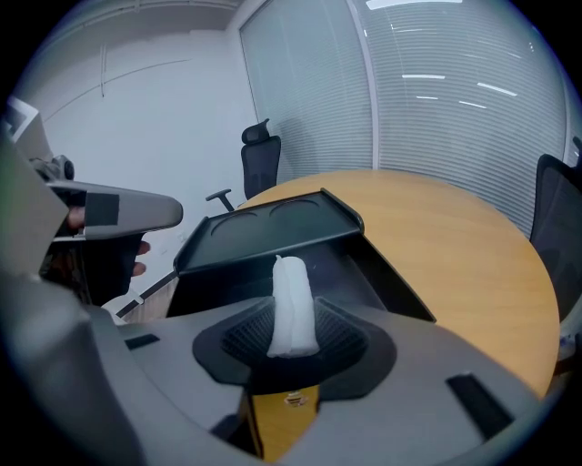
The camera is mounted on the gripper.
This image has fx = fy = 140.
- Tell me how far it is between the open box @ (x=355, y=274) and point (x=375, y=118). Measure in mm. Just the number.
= 783
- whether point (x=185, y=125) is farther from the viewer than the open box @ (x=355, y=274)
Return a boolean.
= true
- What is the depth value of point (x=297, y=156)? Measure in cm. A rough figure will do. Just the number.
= 100
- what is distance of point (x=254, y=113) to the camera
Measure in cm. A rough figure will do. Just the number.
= 100
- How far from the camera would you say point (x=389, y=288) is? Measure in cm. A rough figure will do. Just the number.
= 11
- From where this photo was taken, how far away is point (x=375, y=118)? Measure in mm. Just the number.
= 512
